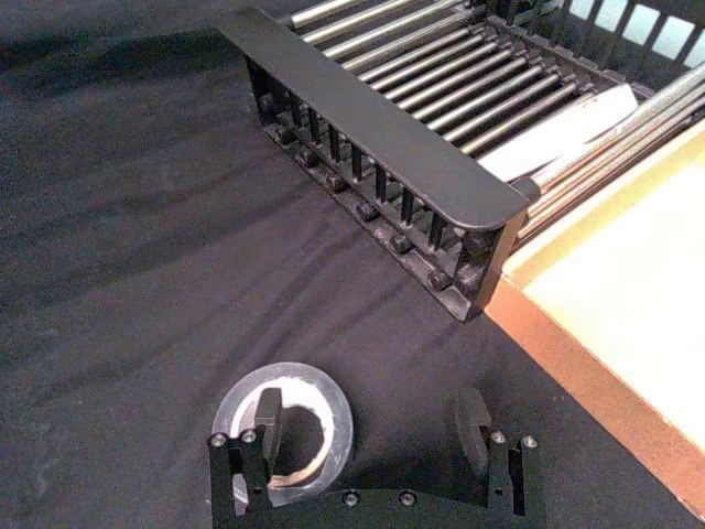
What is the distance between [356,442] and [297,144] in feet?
0.699

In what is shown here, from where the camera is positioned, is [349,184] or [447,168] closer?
[447,168]

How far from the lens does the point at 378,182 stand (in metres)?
0.250

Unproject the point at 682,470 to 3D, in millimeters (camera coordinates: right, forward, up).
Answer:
(129, 170, -79)

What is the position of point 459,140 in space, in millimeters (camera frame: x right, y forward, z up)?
(75, 311, 94)

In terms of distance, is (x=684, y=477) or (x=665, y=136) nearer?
(x=684, y=477)

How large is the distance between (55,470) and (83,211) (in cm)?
17.2

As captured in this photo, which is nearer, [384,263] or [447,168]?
[447,168]

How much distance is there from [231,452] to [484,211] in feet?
0.413

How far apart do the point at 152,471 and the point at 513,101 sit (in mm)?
329

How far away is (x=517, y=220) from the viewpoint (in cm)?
16.7

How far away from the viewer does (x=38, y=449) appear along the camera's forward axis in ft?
0.673

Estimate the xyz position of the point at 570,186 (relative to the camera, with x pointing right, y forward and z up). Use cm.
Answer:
(10.3, 20.7, 4.0)

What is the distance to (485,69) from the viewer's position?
0.356 meters

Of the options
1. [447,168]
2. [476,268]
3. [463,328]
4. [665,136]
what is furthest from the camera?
[665,136]

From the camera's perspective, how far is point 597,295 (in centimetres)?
23.6

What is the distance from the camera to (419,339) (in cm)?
22.8

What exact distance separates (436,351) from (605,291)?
0.332 feet

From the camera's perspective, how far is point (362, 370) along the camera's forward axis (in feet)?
0.722

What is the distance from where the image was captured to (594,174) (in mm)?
219

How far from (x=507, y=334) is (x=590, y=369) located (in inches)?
1.90

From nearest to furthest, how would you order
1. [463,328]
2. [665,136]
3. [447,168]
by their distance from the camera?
[447,168] < [463,328] < [665,136]

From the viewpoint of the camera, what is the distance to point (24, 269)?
269mm
